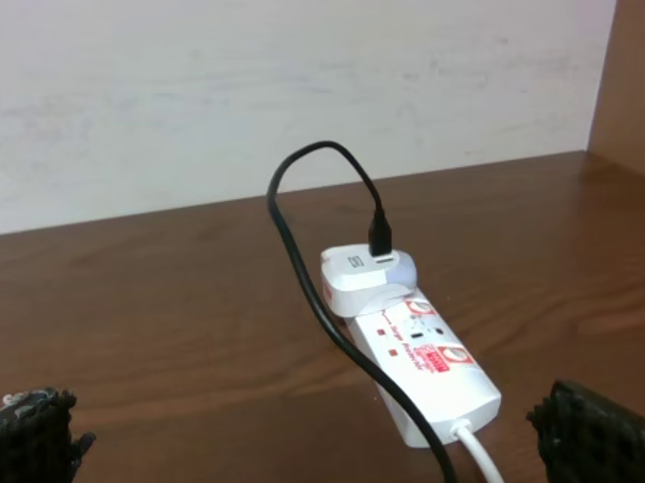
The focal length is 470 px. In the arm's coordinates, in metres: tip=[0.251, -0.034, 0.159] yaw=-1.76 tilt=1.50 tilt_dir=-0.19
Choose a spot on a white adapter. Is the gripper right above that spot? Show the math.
White adapter: pixel (364, 274)
Going straight down, the gripper lands: below the picture
Offset right in the picture ≈ 0.041 m
Offset up in the picture ≈ 0.226 m
Picture right, in the arm's axes = (cos(yaw), sin(yaw)) = (cos(-1.76), sin(-1.76)) = (-0.188, -0.982)
Picture up, in the arm's axes = (-sin(yaw), cos(yaw)) = (0.982, -0.188)
Move = offset right × picture right + offset up × picture up = 0.041 × (-0.188, -0.982) + 0.226 × (0.982, -0.188) = (0.214, -0.083) m
Target = tip + move = (0.251, -0.034) + (0.214, -0.083) = (0.465, -0.117) m
Distance to move = √(0.214² + (-0.083)²) = 0.230 m
Lined up (within 0.02 m)? 0.230 ≥ 0.02, so no
